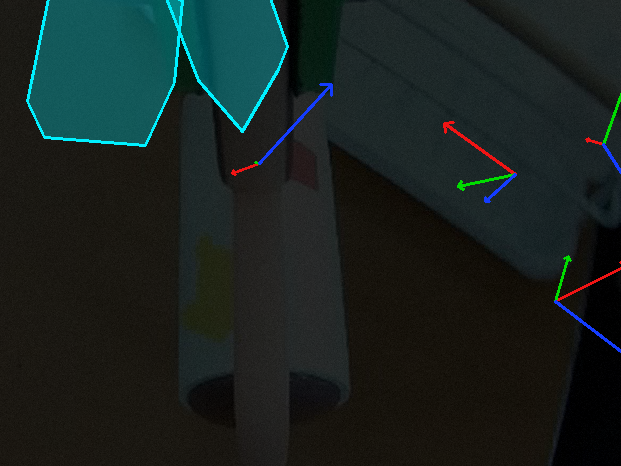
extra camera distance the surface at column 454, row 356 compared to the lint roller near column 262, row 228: 269 mm
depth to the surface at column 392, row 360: 409 mm
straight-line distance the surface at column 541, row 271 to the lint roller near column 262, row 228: 350 mm
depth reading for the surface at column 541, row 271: 472 mm
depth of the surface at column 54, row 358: 327 mm
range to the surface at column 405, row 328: 423 mm
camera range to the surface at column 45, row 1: 427 mm
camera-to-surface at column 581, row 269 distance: 521 mm
